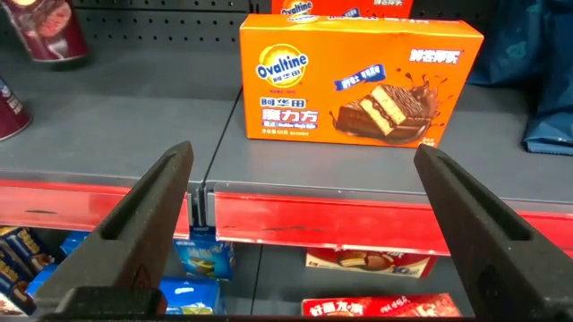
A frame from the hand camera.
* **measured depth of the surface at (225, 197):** 239 millimeters
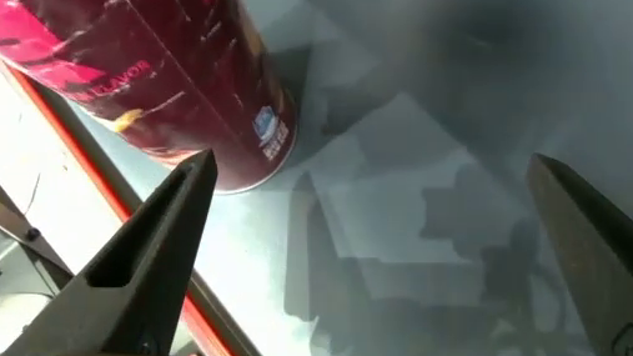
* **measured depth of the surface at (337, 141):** 207 millimeters
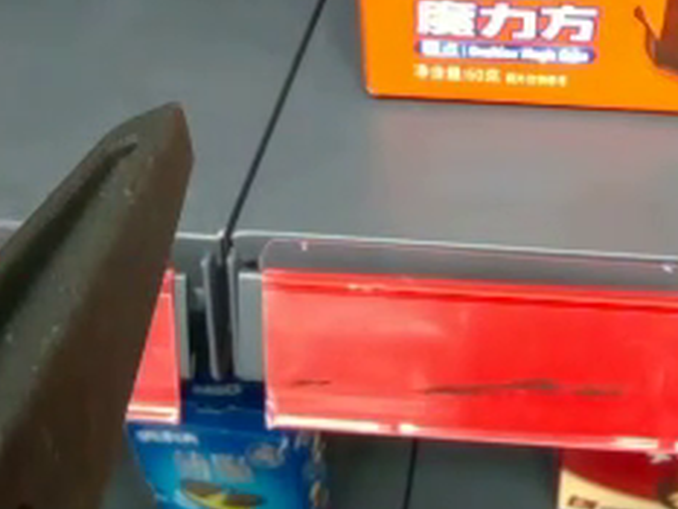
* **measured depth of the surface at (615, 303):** 229 millimeters
